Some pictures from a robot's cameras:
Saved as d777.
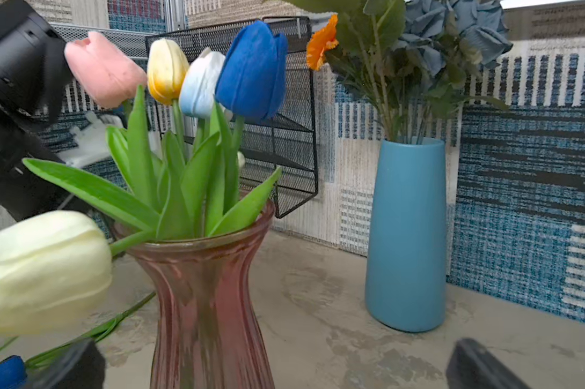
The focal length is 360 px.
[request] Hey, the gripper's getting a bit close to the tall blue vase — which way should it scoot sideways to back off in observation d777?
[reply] Left.
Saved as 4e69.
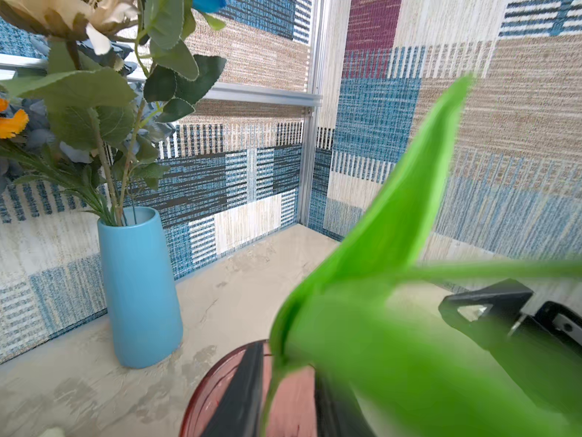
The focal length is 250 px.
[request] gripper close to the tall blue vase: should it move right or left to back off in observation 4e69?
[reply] Right.
